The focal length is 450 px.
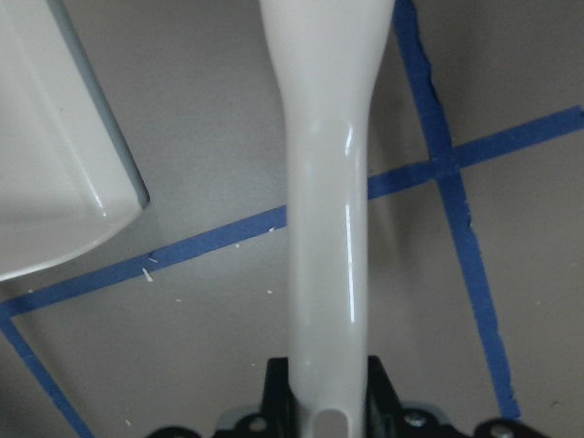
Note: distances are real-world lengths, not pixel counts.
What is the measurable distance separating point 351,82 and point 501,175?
0.105 meters

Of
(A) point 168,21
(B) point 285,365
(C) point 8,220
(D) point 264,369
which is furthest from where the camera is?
(D) point 264,369

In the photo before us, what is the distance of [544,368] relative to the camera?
0.222 meters

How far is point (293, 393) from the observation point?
0.128m

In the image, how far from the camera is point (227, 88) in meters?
0.181

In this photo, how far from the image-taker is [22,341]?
24.2 centimetres

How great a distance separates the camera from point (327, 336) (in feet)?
0.399

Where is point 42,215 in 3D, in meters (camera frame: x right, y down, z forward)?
(-0.116, -0.002, 0.207)

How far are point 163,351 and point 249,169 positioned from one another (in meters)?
0.114

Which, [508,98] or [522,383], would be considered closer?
[508,98]

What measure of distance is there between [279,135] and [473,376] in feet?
0.514

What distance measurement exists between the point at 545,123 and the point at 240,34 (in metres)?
0.125

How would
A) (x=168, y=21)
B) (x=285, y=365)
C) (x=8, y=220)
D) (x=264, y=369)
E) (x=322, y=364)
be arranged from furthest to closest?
1. (x=264, y=369)
2. (x=8, y=220)
3. (x=168, y=21)
4. (x=285, y=365)
5. (x=322, y=364)

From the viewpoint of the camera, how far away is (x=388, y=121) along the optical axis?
181 mm

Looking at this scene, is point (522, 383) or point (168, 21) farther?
point (522, 383)

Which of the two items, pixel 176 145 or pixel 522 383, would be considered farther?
pixel 522 383

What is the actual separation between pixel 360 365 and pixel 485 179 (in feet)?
0.346

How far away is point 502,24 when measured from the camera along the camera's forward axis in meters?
0.164

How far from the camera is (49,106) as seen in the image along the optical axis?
189 mm

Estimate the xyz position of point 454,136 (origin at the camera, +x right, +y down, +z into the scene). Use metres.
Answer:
(0.066, -0.033, 0.181)

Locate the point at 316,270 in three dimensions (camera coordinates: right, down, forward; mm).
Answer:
(6, 14, 120)

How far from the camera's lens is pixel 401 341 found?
0.222 m

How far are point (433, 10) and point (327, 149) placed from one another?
0.288ft
